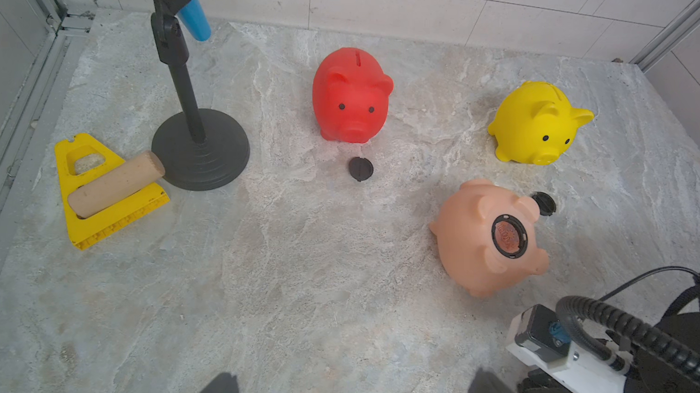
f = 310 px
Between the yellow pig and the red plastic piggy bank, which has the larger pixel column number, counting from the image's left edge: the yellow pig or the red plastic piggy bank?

the yellow pig

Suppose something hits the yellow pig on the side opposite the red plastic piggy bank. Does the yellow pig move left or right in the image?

left

